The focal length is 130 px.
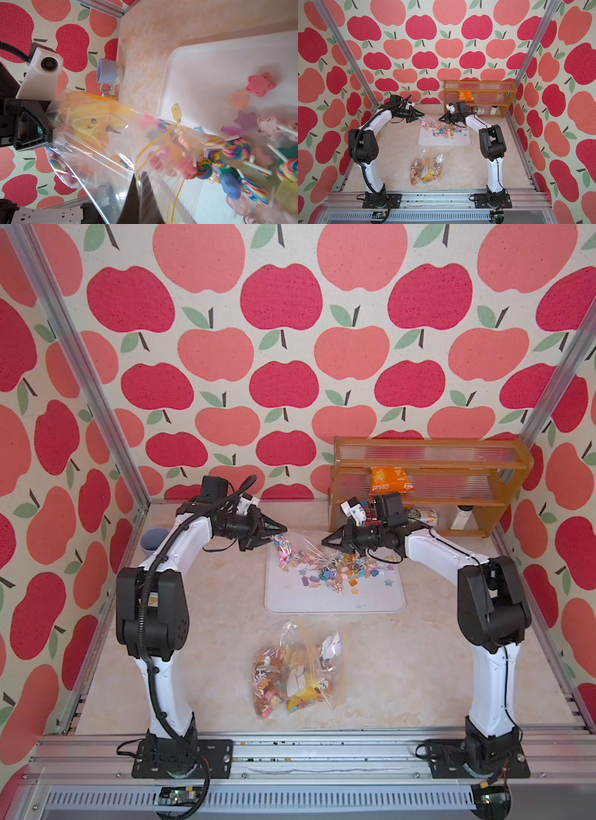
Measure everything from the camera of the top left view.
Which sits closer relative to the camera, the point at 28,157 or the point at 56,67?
the point at 56,67

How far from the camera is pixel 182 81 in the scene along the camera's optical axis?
24.3cm

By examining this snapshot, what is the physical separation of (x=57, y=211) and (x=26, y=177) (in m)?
0.317

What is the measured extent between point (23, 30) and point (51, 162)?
558 mm

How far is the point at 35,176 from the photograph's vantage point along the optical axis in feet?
1.970

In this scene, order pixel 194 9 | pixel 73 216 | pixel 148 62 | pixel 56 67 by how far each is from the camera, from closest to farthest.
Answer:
pixel 56 67 → pixel 194 9 → pixel 148 62 → pixel 73 216

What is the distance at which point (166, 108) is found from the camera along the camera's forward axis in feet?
0.919

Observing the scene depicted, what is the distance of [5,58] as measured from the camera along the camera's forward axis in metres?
0.413

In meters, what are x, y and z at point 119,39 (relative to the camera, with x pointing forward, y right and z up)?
(0.543, -0.131, 0.303)

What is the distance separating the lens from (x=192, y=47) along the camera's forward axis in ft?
0.731

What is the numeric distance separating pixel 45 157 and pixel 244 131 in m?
0.799

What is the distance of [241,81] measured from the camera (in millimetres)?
166

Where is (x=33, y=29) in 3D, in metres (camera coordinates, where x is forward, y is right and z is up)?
(0.435, -0.444, 0.293)

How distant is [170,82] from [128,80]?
223 mm

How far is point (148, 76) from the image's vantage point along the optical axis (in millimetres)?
345

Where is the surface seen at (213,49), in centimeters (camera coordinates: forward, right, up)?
(19.5, 9.7, 8.7)

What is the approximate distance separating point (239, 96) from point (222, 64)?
5.0 cm

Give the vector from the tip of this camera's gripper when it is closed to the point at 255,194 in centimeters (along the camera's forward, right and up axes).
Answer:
(4.5, 11.7, -3.1)

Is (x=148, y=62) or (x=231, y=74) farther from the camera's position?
(x=148, y=62)

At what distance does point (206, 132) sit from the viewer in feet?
0.667

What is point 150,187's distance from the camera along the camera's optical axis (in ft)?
0.268

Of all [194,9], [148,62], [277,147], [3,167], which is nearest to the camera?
[277,147]

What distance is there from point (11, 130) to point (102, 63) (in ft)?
1.160

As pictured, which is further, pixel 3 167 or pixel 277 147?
pixel 3 167

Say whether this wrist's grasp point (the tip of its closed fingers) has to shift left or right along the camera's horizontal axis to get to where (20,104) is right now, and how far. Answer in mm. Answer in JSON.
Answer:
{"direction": "left", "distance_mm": 145}

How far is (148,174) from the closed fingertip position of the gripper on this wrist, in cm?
0.8

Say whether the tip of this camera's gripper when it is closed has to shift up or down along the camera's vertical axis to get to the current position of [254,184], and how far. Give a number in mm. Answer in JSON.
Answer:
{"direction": "down", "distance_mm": 23}
